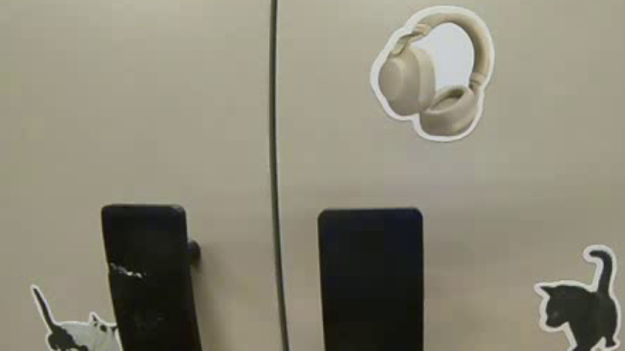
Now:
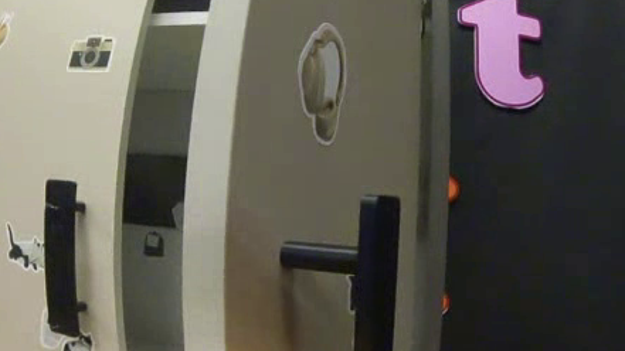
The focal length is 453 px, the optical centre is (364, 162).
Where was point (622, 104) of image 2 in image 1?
out of view
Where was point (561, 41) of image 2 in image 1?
out of view
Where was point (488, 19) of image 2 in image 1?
out of view
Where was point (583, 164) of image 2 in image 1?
out of view
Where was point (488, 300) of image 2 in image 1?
hidden
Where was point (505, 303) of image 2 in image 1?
out of view
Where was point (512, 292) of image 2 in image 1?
out of view
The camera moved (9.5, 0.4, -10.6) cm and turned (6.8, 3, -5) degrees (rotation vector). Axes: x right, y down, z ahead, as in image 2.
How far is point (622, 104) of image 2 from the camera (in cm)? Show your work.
Same point in image 1: out of view, so can't triangulate
Depth by eye ≈ 83.6 cm
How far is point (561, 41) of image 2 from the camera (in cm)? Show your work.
Same point in image 1: out of view, so can't triangulate
Depth by eye ≈ 85.3 cm
